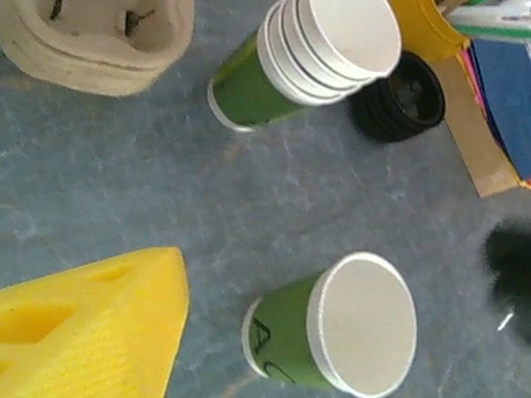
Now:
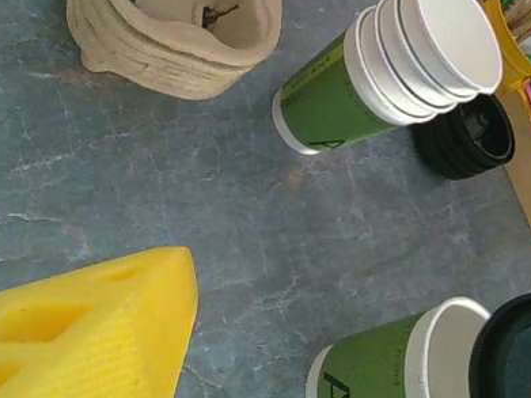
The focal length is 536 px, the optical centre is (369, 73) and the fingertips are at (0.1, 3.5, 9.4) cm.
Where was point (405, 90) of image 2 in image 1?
[308, 78]
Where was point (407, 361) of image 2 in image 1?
[309, 309]
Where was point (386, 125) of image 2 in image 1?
[300, 106]
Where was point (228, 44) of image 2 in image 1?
[142, 49]
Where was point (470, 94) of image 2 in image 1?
[367, 77]
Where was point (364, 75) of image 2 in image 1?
[273, 65]
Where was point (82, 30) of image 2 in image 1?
[9, 46]
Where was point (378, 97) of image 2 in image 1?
[286, 84]
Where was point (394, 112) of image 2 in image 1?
[302, 96]
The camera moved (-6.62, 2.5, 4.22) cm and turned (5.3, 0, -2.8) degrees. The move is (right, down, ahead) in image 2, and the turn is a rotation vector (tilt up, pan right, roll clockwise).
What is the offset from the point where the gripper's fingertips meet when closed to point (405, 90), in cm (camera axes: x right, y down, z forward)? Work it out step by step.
Same point in image 1: (308, 78)
Lens distortion: small
Corrected for the turn = (308, 78) rotated by (-5.3, 0, 2.8) degrees = (306, 125)
Shift in x = 306 - 405 = -99 px
Pixels from centre = 306 - 369 = -63 px
Depth = (focal length * move right - pixels from centre * move ahead) / shift = (536 * (-6.62) - (-63) * 4.22) / (-99) = (-3548.32 - (-265.86)) / (-99) = -3282.46 / (-99) = 33.2 cm
Right of the camera = (x - centre x) * depth / focal length = (405 - 369) * 33.2 / 536 = 2.2 cm
Down from the camera = (y - centre y) * depth / focal length = (90 - 73) * 33.2 / 536 = 1.1 cm
From the fingertips = (right, down, depth) - fingertips = (2.2, 1.1, 33.2) - (0.1, 3.5, 9.4) = (2.1, -2.4, 23.8) cm
Is that point where the fingertips would close? no
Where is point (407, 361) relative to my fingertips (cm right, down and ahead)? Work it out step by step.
Same point in image 1: (309, 309)
Lens distortion: small
Corrected for the turn = (309, 309) rotated by (-5.3, 0, 2.8) degrees = (293, 367)
Shift in x = 293 - 407 = -114 px
Pixels from centre = 293 - 369 = -76 px
Depth = (focal length * move right - pixels from centre * move ahead) / shift = (536 * (-6.62) - (-76) * 4.22) / (-114) = (-3548.32 - (-320.72)) / (-114) = -3227.6 / (-114) = 28.3 cm
Right of the camera: about 2.0 cm
Down from the camera: about 15.4 cm
From the fingertips = (right, down, depth) - fingertips = (2.0, 15.4, 28.3) - (0.1, 3.5, 9.4) = (1.9, 11.9, 18.9) cm
Is that point where the fingertips would close? no
